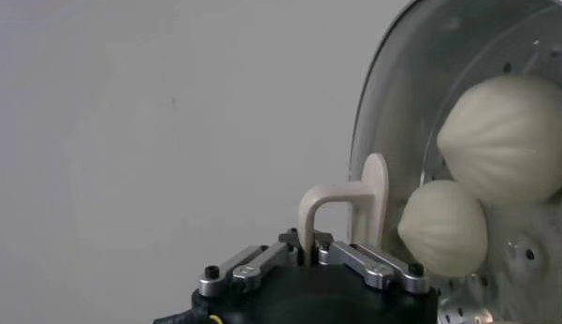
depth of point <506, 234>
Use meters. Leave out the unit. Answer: 0.204
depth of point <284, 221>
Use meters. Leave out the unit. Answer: 0.497
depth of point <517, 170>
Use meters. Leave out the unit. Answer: 0.159
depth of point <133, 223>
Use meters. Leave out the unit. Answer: 0.491
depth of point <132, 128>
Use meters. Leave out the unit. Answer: 0.478
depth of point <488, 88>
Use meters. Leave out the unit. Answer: 0.170
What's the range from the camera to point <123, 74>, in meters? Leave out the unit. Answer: 0.469
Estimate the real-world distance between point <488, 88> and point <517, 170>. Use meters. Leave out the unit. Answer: 0.048
